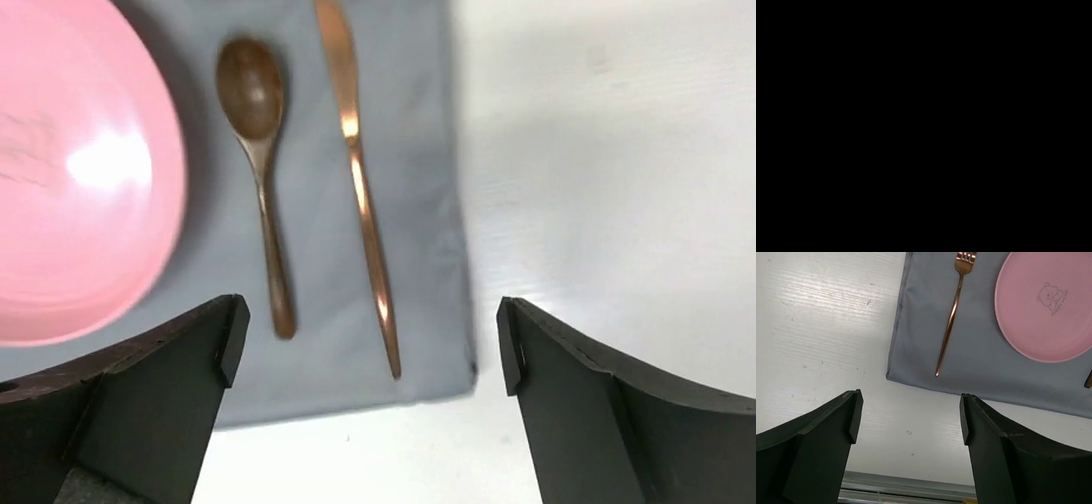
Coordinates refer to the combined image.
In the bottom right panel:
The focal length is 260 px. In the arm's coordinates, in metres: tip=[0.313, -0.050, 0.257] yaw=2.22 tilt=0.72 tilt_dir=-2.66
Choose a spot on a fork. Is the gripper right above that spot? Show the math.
Fork: pixel (965, 262)
Where the gripper would land: (892, 353)
Error right in the image ≈ 0.104 m
Error up in the image ≈ 0.131 m
Image right, in the arm's axes = (cos(yaw), sin(yaw)) = (cos(2.22), sin(2.22)) = (-0.605, 0.797)
Image up, in the arm's axes = (-sin(yaw), cos(yaw)) = (-0.797, -0.605)
Move = error right × image right + error up × image up = 0.104 × (-0.605, 0.797) + 0.131 × (-0.797, -0.605) = (-0.167, 0.004) m
Target = tip + move = (0.313, -0.050) + (-0.167, 0.004) = (0.146, -0.046) m
Length of the move = √((-0.167)² + 0.004²) = 0.167 m
Lined up (within 0.02 m)? 0.167 ≥ 0.02, so no
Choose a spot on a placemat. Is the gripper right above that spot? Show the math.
Placemat: pixel (985, 374)
Where the gripper would land: (892, 353)
Error right in the image ≈ 0.147 m
Error up in the image ≈ -0.035 m
Image right, in the arm's axes = (cos(yaw), sin(yaw)) = (cos(2.22), sin(2.22)) = (-0.605, 0.797)
Image up, in the arm's axes = (-sin(yaw), cos(yaw)) = (-0.797, -0.605)
Move = error right × image right + error up × image up = 0.147 × (-0.605, 0.797) + (-0.035) × (-0.797, -0.605) = (-0.061, 0.138) m
Target = tip + move = (0.313, -0.050) + (-0.061, 0.138) = (0.252, 0.088) m
Length of the move = √((-0.061)² + 0.138²) = 0.151 m
Lined up (within 0.02 m)? 0.151 ≥ 0.02, so no
